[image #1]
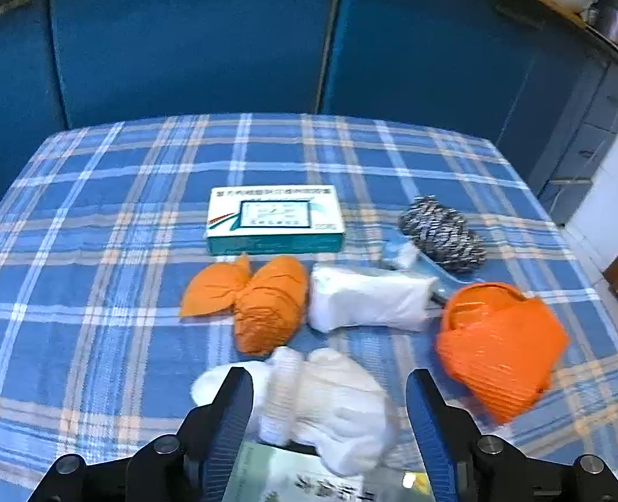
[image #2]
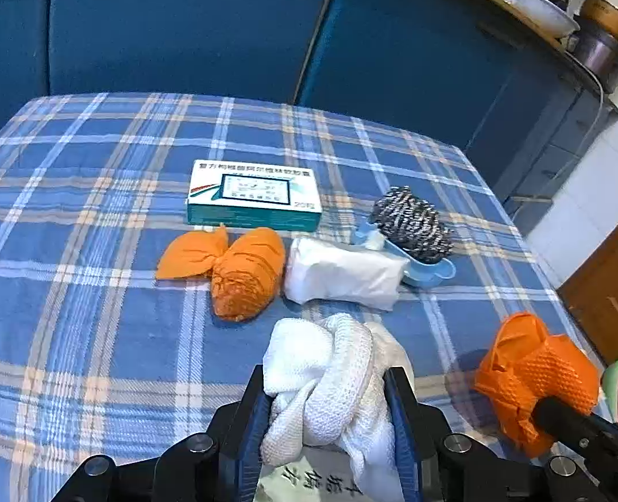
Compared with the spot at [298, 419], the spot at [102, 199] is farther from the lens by 13 cm.
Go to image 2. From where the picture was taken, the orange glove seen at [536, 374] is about 15 cm away.
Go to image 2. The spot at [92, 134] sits 28 cm from the camera.
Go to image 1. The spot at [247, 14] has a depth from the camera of 38 cm.
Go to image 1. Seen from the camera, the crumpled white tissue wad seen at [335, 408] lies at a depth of 13 cm.
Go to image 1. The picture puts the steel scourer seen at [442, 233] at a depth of 22 cm.
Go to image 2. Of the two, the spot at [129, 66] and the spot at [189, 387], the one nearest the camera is the spot at [189, 387].
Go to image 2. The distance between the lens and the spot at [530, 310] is 26 cm.
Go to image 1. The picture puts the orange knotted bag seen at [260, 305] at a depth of 18 cm.
